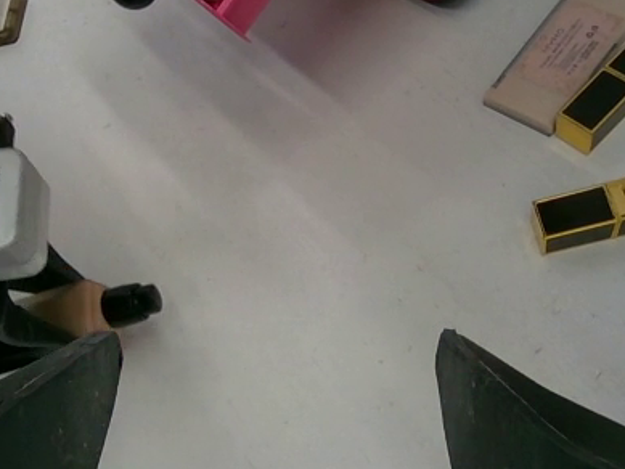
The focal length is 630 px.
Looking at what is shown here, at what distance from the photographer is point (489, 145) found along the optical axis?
376 mm

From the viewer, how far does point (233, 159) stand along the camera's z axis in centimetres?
42.9

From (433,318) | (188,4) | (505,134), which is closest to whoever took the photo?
(433,318)

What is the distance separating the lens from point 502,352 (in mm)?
324

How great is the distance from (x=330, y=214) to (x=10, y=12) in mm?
370

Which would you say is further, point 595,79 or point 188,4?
point 188,4

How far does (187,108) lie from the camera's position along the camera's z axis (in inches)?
18.15

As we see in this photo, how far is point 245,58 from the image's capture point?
18.24 inches

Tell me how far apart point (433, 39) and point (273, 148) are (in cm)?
12.6

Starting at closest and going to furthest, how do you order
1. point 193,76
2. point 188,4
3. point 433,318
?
point 433,318 < point 193,76 < point 188,4

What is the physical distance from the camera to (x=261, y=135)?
0.430 meters

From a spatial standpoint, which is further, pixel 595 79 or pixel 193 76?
pixel 193 76

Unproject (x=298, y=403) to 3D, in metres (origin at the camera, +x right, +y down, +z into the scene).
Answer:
(-0.008, 0.095, 0.345)

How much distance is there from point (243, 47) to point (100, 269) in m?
0.190

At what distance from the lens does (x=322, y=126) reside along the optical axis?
41.8 centimetres

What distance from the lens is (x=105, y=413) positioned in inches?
5.38

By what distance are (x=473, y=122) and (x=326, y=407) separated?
0.190 meters

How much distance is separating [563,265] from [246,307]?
181mm

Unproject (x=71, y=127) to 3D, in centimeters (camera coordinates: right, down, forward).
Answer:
(-18.7, -8.2, 48.9)

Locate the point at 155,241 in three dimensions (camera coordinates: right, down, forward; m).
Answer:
(-0.105, 0.005, 0.420)

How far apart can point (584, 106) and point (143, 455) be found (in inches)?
12.42

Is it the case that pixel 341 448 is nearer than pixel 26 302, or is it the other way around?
pixel 341 448

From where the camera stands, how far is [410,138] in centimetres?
39.4
